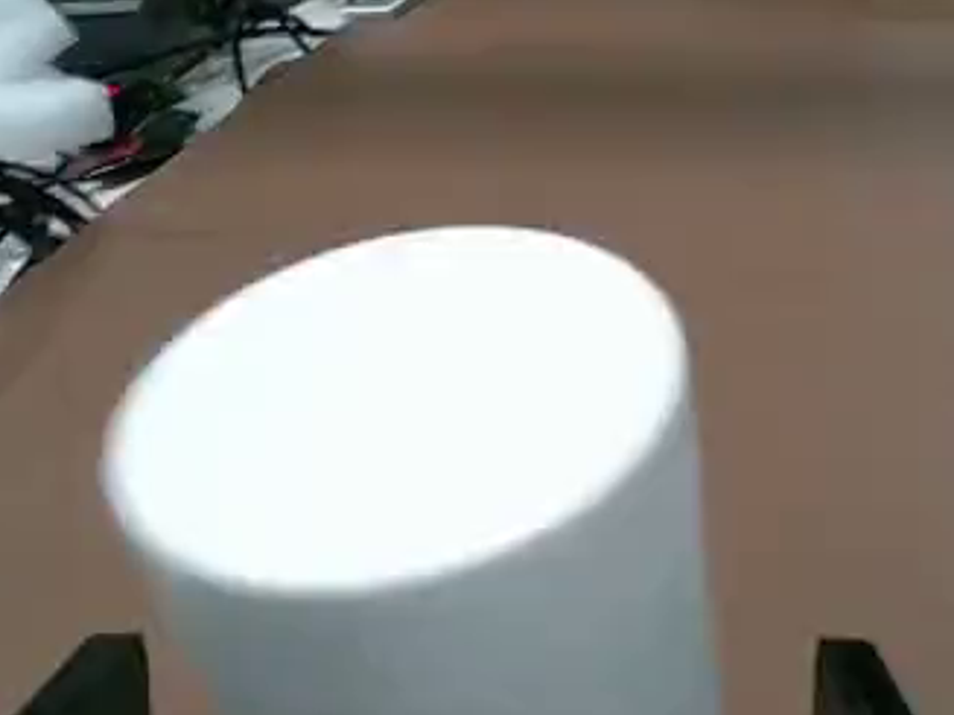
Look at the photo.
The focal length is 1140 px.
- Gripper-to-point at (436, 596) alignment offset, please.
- 1 mm left and 32 mm up should do it.
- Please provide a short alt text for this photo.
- A pale cylindrical object stands on a brown surface between two dark gripper fingers, with tangled cables in the upper left corner.
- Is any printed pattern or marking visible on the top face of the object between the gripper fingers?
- No, the top face appears plain, with no visible pattern or marking.
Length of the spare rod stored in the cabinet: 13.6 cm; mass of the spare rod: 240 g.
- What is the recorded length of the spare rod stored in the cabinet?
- The recorded length of the spare rod is 13.6 cm.
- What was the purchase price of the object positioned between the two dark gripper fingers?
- The photo cannot tell.
